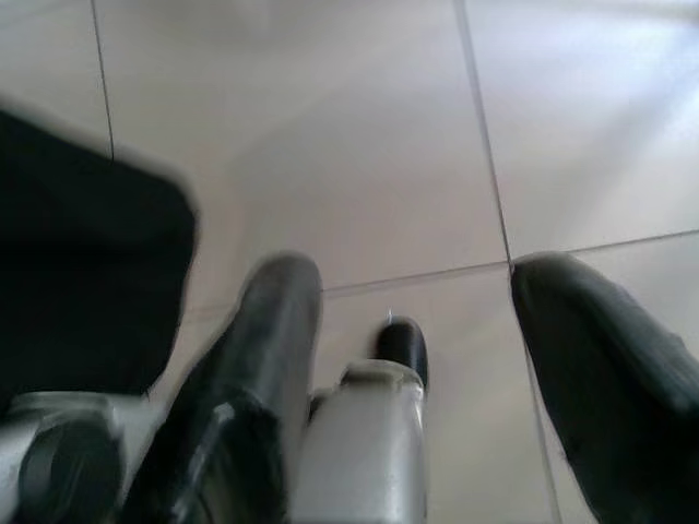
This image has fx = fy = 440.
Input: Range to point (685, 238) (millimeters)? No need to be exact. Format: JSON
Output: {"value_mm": 506}
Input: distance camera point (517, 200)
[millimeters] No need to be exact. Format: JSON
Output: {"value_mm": 539}
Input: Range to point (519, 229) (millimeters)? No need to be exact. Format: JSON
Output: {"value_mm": 536}
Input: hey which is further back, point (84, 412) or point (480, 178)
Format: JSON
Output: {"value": "point (480, 178)"}
